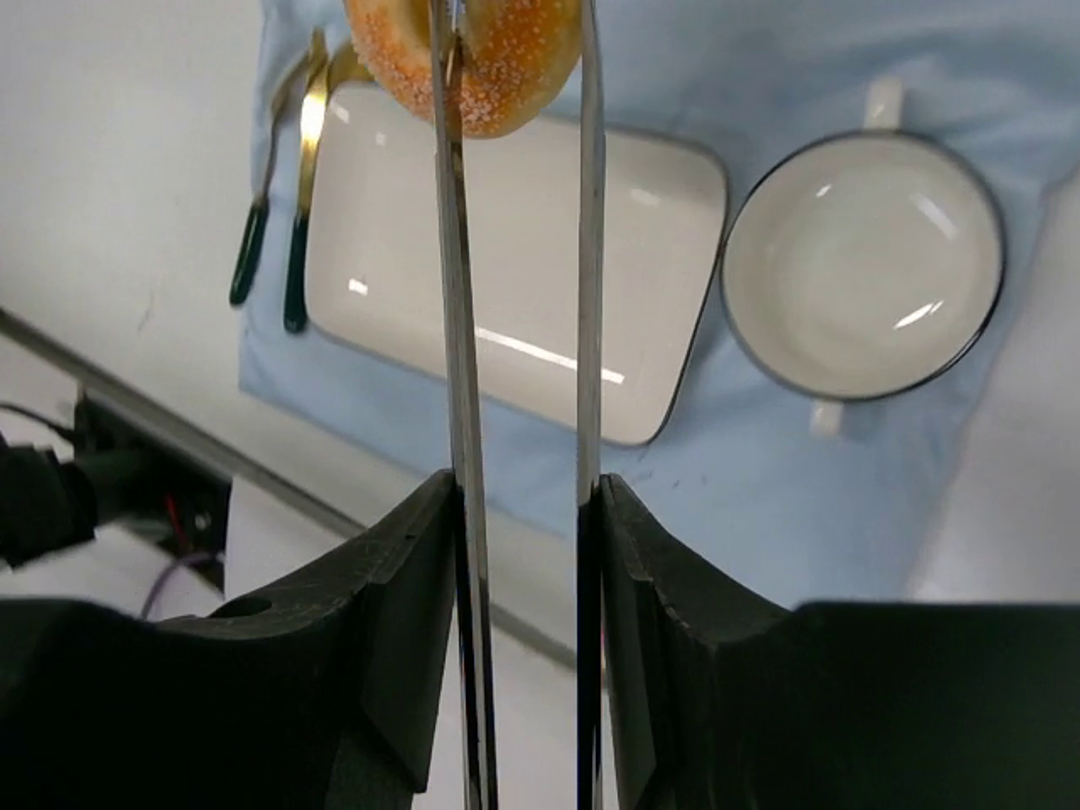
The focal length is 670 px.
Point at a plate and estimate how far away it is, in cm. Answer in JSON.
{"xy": [864, 253], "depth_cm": 28.6}
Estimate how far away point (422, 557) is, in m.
0.101
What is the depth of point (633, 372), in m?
0.342
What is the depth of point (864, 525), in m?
0.321
